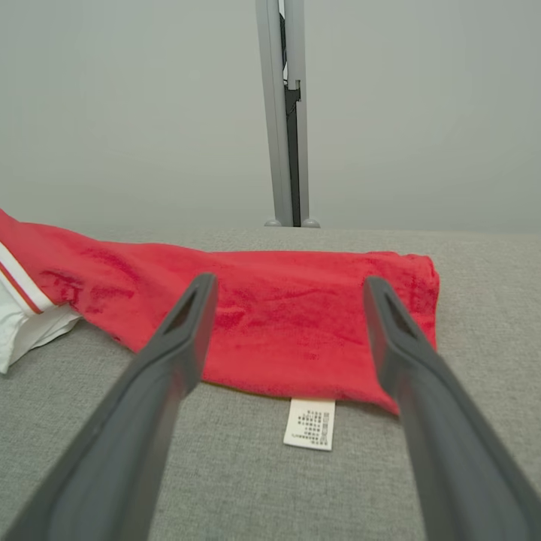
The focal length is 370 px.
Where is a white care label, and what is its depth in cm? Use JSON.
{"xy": [307, 434], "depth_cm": 19.5}
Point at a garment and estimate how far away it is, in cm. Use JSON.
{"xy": [53, 276], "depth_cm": 26.2}
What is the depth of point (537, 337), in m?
0.252
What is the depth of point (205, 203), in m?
0.764
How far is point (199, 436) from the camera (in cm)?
19.8
